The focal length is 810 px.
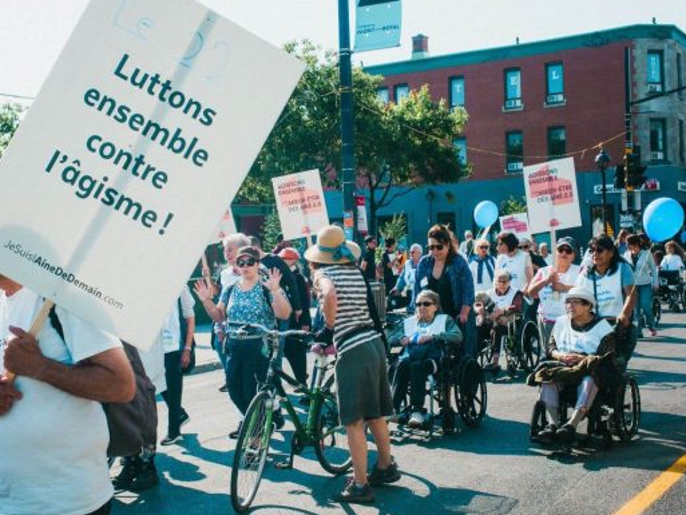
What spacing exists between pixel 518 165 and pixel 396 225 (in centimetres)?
1228

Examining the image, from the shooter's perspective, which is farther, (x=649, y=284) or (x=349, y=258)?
(x=649, y=284)

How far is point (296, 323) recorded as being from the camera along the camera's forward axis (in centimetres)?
863

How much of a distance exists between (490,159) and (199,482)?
40916 millimetres

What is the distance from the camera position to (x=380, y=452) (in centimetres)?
612

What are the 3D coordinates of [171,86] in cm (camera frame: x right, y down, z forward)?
(-57, -57, 266)

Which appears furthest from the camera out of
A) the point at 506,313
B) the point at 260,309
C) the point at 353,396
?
the point at 506,313

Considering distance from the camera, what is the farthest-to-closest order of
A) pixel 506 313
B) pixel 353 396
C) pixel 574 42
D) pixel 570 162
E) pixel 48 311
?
pixel 574 42
pixel 570 162
pixel 506 313
pixel 353 396
pixel 48 311

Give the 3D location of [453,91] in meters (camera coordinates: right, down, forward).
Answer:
(6.28, -9.42, 46.37)

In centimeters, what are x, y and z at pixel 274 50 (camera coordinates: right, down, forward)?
(-22, -67, 262)

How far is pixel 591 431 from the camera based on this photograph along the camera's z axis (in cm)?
696

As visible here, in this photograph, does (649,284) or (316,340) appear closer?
(316,340)

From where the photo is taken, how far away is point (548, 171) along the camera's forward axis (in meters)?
14.4

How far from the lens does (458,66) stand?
46.1 m

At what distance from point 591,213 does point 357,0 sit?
1199 inches

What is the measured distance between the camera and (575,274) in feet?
30.4

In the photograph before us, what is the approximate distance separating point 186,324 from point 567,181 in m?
8.67

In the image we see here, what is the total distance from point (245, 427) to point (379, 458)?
3.98ft

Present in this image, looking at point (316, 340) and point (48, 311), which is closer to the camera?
point (48, 311)

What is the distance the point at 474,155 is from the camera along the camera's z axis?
4602 cm

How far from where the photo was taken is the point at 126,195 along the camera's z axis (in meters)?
2.60

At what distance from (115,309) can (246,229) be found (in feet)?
168

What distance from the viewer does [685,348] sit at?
43.6 feet
